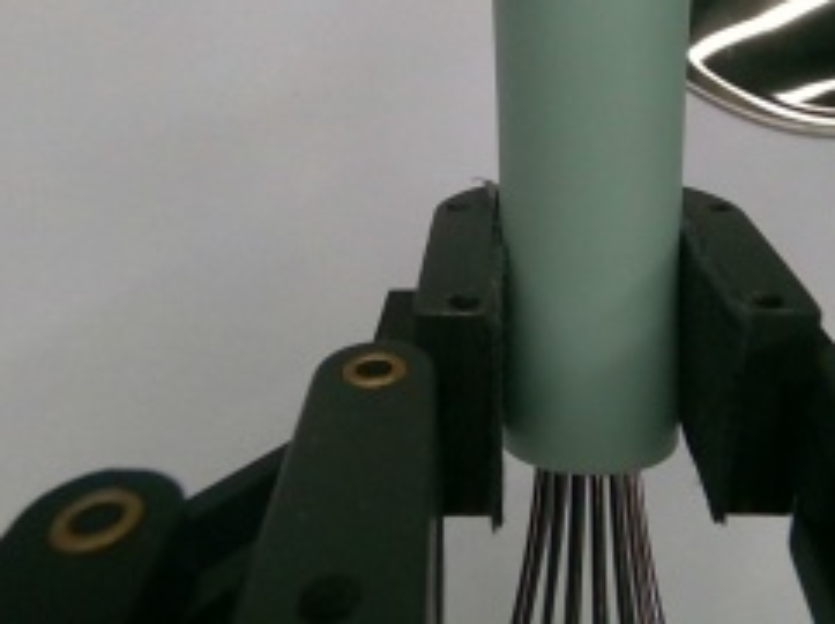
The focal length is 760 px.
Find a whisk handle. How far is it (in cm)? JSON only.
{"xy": [587, 105], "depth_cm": 8.2}
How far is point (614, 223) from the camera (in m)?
0.086
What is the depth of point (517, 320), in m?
0.093
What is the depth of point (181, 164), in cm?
23.3
